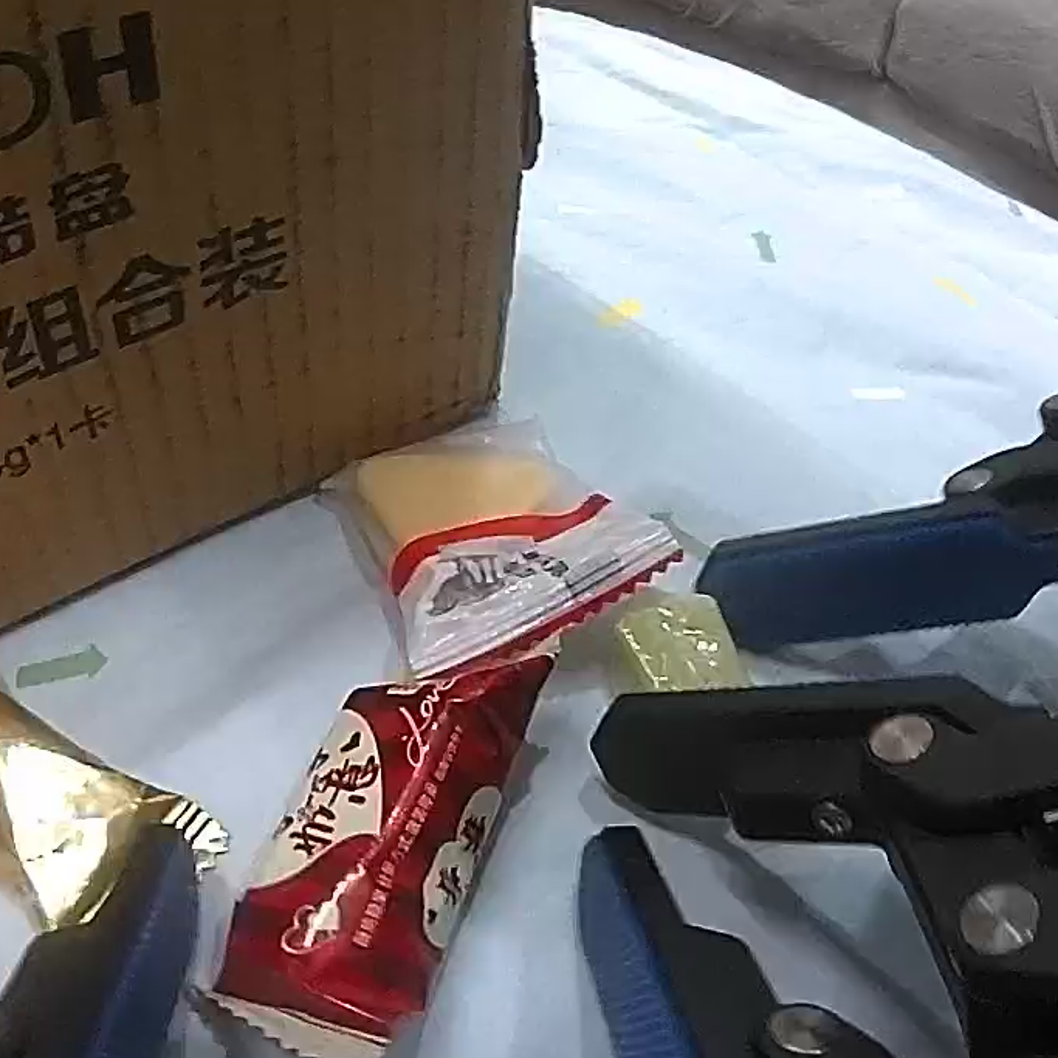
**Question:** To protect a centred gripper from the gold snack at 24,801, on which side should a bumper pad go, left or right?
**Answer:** Left.

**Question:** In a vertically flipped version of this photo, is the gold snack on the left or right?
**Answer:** Left.

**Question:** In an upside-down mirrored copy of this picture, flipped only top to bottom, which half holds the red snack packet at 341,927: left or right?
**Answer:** Left.

